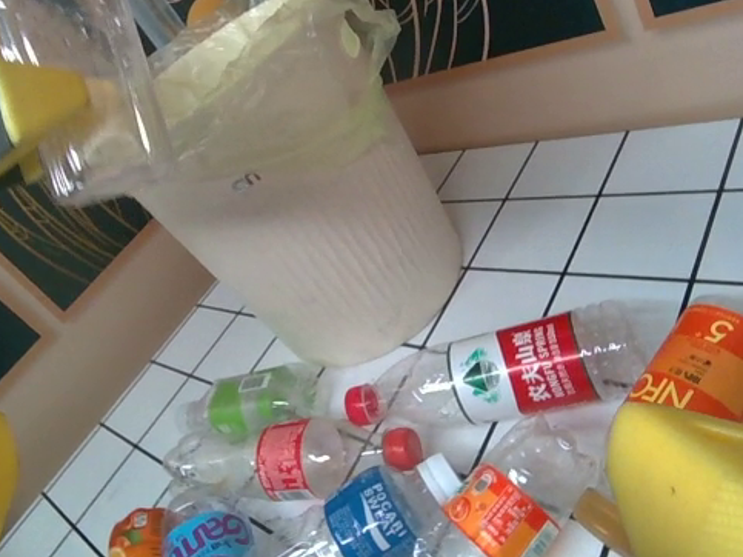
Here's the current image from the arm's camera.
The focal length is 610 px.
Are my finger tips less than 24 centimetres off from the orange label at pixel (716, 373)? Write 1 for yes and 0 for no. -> 0
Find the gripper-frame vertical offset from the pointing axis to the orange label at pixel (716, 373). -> 15.5 centimetres down
